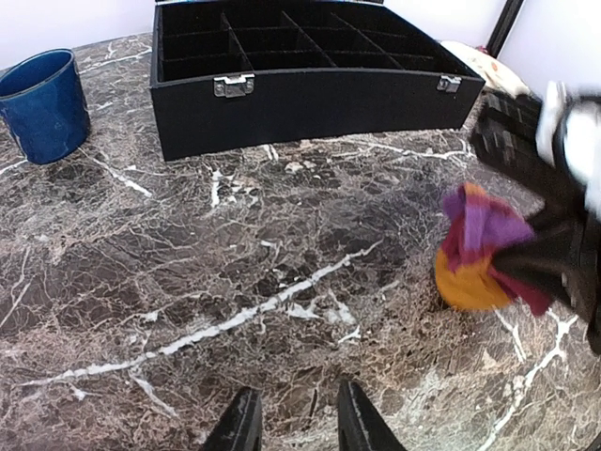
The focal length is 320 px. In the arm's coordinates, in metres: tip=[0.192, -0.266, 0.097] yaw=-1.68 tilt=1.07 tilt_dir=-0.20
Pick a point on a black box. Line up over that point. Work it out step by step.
Black box: at (307, 52)
Spot straight below the gripper: (274, 413)
Gap right in the image ≈ 0.020 m
Gap up in the image ≈ 0.322 m
Image right, in the arm's axes = (cos(yaw), sin(yaw)) = (cos(-1.68), sin(-1.68)) = (-0.109, -0.994)
Image up, in the arm's axes = (-sin(yaw), cos(yaw)) = (0.994, -0.109)
Move = gap right * image right + gap up * image up = 0.020 * (-0.109, -0.994) + 0.322 * (0.994, -0.109) = (0.318, -0.055) m
Goal = tip + move = (0.192, -0.266) + (0.318, -0.055) = (0.510, -0.321) m
Length of the move = sqrt(0.318^2 + (-0.055)^2) = 0.323 m
Lined up to begin with (within 0.02 m)? 0.323 >= 0.02, so no
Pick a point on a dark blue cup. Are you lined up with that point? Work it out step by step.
Dark blue cup: at (42, 101)
Spot straight below the gripper: (274, 413)
Gap right in the image ≈ -0.209 m
Gap up in the image ≈ 0.192 m
Image right, in the arm's axes = (cos(yaw), sin(yaw)) = (cos(-1.68), sin(-1.68)) = (-0.109, -0.994)
Image up, in the arm's axes = (-sin(yaw), cos(yaw)) = (0.994, -0.109)
Move = gap right * image right + gap up * image up = -0.209 * (-0.109, -0.994) + 0.192 * (0.994, -0.109) = (0.214, 0.187) m
Goal = tip + move = (0.192, -0.266) + (0.214, 0.187) = (0.406, -0.079) m
Length of the move = sqrt(0.214^2 + 0.187^2) = 0.284 m
Lined up (within 0.02 m)? 0.284 >= 0.02, so no
